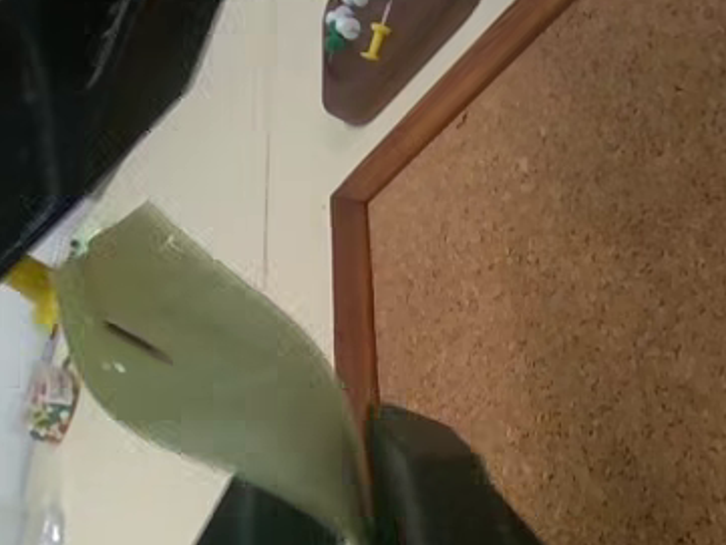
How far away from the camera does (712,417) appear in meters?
0.136

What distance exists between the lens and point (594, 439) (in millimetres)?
154

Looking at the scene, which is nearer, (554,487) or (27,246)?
(27,246)

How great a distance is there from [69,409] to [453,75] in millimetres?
454

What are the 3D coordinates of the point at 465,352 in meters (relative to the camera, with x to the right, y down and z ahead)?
(0.025, 0.020, 0.196)

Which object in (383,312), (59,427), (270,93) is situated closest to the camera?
(383,312)

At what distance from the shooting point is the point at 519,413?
17.3 cm

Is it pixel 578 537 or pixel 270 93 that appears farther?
pixel 270 93

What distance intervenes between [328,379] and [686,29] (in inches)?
5.08

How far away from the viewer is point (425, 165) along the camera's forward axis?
246mm

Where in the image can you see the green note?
[220,369]

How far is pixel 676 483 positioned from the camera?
0.136 metres

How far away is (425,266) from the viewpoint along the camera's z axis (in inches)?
8.87

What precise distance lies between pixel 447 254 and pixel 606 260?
0.184ft

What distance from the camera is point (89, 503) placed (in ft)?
1.538

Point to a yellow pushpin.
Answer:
[31,292]

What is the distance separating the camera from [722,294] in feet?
0.472

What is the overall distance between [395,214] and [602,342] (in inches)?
4.00

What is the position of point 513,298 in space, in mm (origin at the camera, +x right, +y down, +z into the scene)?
(35, 7, 189)
